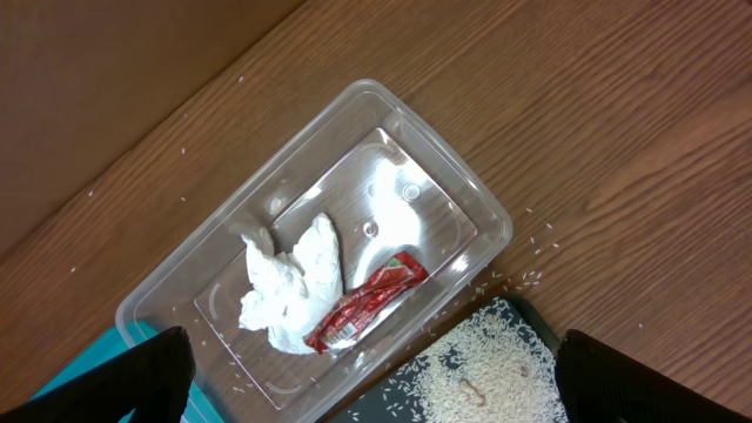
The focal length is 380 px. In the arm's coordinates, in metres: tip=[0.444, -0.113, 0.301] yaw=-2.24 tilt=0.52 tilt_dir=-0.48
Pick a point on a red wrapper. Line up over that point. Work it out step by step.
Red wrapper: at (401, 274)
Where the gripper would land: (405, 267)
Offset right in the image ~ -0.004 m
Offset up in the image ~ -0.007 m
Image right, in the arm's axes = (cos(yaw), sin(yaw)) = (cos(-2.24), sin(-2.24)) = (-0.620, -0.784)
Image up, in the arm's axes = (-sin(yaw), cos(yaw)) = (0.784, -0.620)
Move = offset right * image right + offset up * image up = -0.004 * (-0.620, -0.784) + (-0.007) * (0.784, -0.620) = (-0.003, 0.007) m
Goal = tip + move = (0.444, -0.113) + (-0.003, 0.007) = (0.441, -0.106) m
Length of the move = sqrt((-0.003)**2 + 0.007**2) = 0.008 m
Lined up before the move (within 0.02 m)? 0.008 < 0.02, so yes
